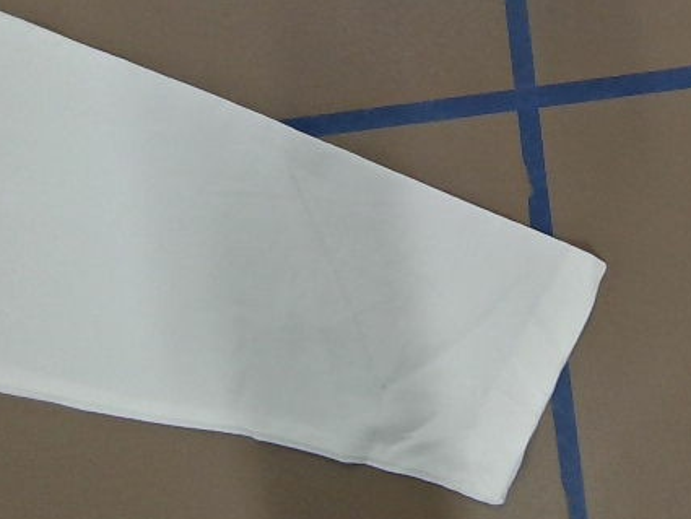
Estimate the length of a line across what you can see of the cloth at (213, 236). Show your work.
Real size ≈ 15.6 cm
Edges: (142, 419), (260, 116)
Size in the image = √((260 - 142)² + (419 - 116)²) = 325 px
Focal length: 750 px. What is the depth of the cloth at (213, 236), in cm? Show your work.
Depth = focal length × real size / size in the image = 750 × 15.6 / 325 = 36.0 cm
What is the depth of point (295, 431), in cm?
35.7
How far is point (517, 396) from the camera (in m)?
0.348
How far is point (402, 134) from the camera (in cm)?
35.4
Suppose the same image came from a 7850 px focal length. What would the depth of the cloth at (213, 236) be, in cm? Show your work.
Depth = focal length × real size / size in the image = 7850 × 15.6 / 325 = 376.8 cm
